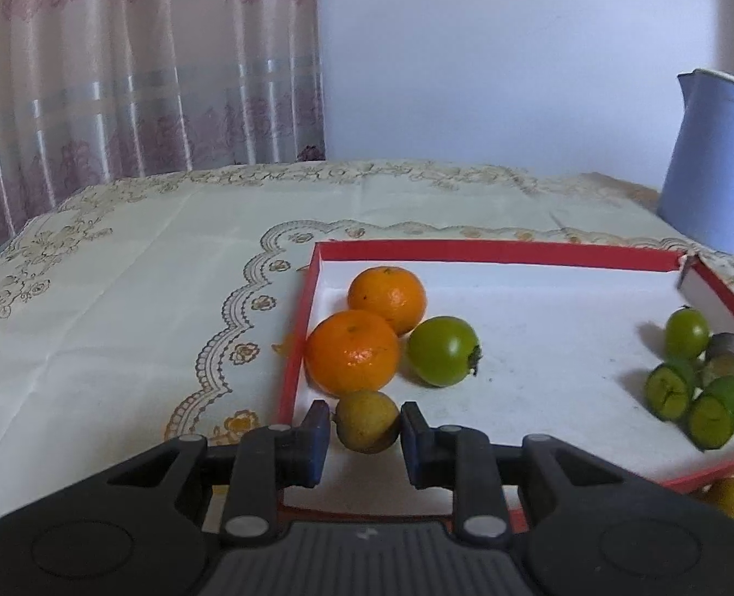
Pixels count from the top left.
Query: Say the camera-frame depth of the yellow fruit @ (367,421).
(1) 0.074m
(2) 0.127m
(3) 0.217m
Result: 2
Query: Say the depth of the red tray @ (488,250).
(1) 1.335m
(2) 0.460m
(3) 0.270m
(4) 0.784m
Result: 3
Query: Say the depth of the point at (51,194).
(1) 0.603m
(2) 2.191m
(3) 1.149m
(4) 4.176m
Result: 1
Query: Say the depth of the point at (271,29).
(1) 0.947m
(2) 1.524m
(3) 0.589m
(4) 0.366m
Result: 1
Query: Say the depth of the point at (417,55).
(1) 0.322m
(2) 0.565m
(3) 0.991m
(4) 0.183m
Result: 3
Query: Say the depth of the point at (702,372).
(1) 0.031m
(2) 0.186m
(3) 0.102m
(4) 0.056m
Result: 2
